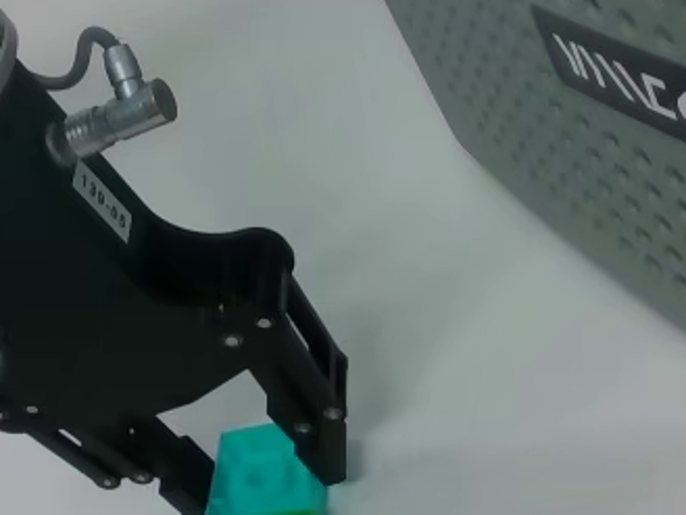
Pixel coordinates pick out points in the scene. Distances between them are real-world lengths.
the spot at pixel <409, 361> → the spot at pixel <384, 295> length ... 3.1 centimetres
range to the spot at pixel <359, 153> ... 45.7 centimetres
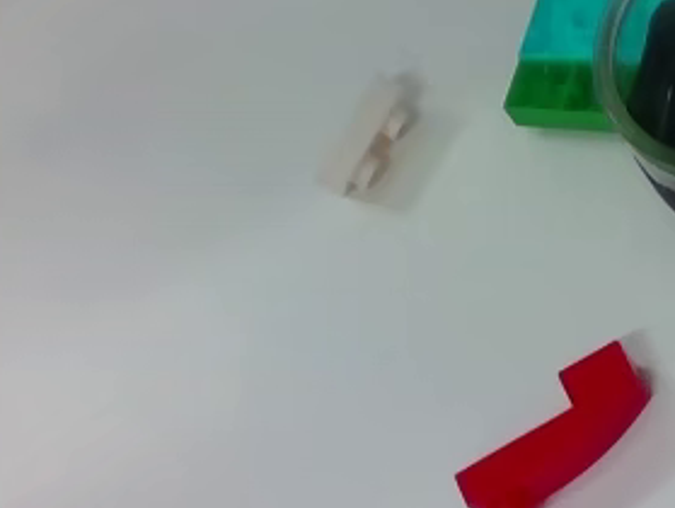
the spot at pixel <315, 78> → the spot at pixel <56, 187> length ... 9.1 centimetres
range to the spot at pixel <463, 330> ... 36.6 centimetres
